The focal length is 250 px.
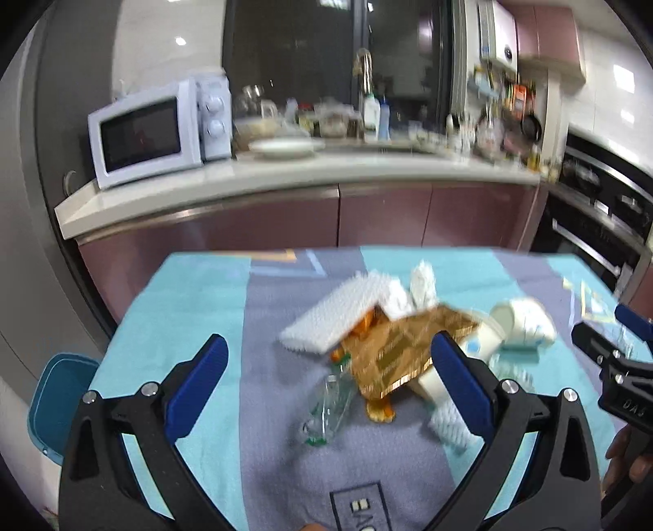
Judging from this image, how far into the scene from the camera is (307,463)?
0.152 meters

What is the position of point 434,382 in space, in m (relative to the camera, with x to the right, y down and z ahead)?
(0.082, 0.093, 0.169)

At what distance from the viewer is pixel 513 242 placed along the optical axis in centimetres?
129.4

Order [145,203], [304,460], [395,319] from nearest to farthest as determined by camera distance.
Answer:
1. [304,460]
2. [395,319]
3. [145,203]

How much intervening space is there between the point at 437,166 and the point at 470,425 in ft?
2.632

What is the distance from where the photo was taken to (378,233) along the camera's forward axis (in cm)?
75.4

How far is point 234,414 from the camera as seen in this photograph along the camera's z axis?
0.599 ft

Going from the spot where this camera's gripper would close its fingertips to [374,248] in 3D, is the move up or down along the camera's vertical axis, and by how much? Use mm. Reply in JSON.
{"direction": "up", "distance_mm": 60}

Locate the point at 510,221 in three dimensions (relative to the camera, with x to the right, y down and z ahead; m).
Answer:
(1.035, -0.244, 1.144)

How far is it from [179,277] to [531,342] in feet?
1.602

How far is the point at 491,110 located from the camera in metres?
1.306

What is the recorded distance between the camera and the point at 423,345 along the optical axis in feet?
0.608

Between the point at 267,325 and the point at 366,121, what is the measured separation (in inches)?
42.32

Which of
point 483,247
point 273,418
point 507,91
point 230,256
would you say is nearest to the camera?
point 273,418

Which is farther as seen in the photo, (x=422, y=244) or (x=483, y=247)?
(x=483, y=247)

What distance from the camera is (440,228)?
0.871 m

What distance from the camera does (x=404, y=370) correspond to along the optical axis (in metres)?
0.174

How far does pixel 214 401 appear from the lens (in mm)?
190

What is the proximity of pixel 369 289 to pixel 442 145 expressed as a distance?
4.171 feet

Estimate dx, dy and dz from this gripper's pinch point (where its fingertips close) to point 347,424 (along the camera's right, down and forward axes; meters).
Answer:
(0.016, 0.102, 0.053)

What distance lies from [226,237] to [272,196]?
0.148 metres

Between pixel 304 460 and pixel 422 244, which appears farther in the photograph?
pixel 422 244

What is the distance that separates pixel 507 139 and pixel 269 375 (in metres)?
2.241

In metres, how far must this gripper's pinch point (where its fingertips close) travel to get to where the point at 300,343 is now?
0.101

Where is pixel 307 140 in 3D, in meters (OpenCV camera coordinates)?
(-0.066, -0.388, 0.725)

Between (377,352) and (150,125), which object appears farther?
(150,125)

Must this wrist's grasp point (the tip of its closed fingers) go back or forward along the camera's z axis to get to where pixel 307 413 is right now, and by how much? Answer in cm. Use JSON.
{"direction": "forward", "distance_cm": 6.0}
